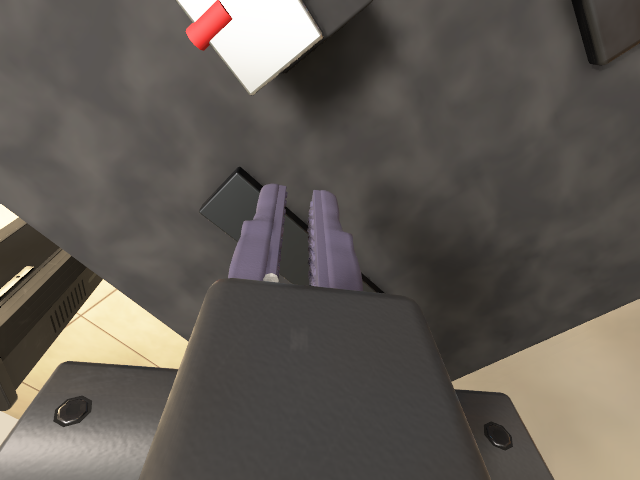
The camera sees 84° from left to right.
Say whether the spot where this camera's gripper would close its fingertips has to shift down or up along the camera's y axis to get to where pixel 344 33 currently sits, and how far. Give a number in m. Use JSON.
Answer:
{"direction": "up", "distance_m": 0.122}

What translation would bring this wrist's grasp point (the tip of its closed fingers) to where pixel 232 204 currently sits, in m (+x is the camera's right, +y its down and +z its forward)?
(-0.060, -0.011, 0.118)

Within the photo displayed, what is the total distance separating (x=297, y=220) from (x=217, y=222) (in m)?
0.066

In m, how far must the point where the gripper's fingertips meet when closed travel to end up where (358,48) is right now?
0.143

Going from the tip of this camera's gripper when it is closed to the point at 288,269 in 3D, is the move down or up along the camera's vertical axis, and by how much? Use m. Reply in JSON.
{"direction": "down", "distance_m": 0.044}

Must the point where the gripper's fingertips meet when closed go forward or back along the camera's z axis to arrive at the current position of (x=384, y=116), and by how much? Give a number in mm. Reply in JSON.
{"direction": "forward", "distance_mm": 101}

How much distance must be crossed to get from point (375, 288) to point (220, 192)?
0.558 ft

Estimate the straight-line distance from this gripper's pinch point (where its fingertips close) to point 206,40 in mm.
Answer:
96

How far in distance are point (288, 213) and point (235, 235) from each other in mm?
49

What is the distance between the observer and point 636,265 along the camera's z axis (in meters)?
0.353

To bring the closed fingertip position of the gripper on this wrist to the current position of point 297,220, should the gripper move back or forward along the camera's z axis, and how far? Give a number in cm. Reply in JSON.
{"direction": "forward", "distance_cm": 13.5}

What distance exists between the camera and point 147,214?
304 mm

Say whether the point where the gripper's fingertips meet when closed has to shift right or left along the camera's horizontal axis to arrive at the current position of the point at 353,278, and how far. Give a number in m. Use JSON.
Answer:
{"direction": "right", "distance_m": 0.021}

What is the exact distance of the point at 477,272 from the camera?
13.79 inches

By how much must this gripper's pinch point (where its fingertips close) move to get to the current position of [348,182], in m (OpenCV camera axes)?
(0.034, -0.031, 0.128)

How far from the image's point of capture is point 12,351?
46.4 cm

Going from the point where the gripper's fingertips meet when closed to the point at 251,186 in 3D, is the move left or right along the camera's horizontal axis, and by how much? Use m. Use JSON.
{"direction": "left", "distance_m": 0.043}

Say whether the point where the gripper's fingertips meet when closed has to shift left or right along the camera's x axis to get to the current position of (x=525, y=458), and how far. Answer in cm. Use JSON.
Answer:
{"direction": "right", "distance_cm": 4.4}

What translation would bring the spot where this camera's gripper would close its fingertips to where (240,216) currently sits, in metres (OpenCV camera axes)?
(-0.055, -0.002, 0.124)

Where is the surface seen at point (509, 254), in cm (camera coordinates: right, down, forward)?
(18.2, 1.4, 34.0)
